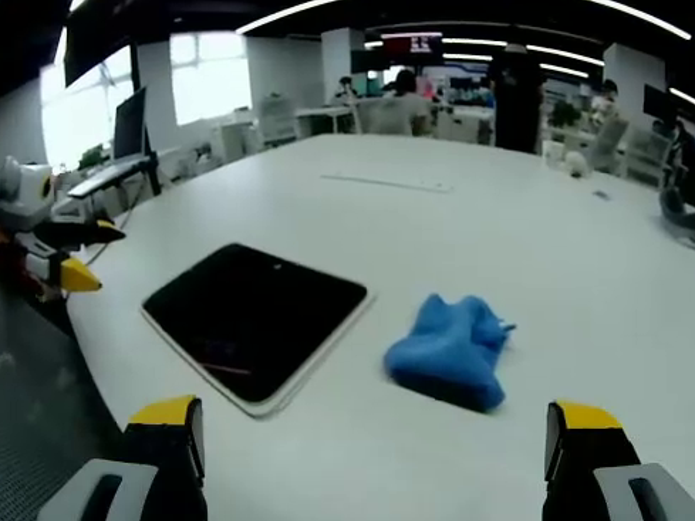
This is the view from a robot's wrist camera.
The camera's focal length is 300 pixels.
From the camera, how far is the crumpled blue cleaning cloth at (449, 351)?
18.1 centimetres
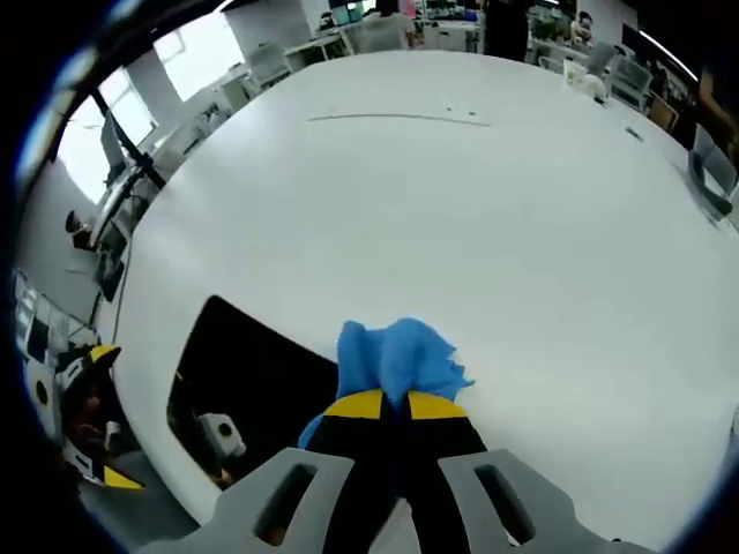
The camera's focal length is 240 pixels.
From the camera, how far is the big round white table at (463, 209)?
19.7 centimetres
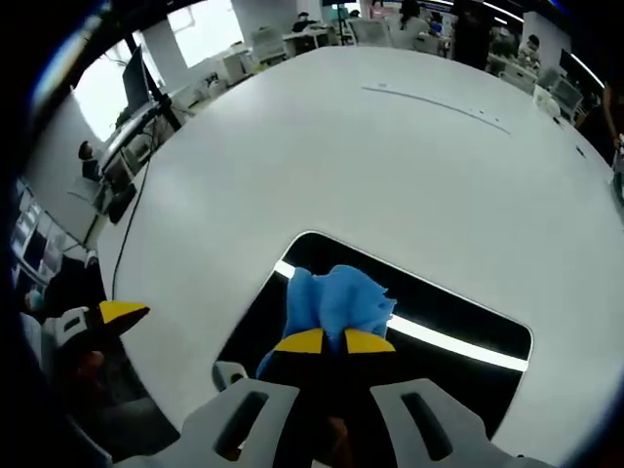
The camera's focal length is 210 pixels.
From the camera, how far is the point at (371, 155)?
21.2 centimetres
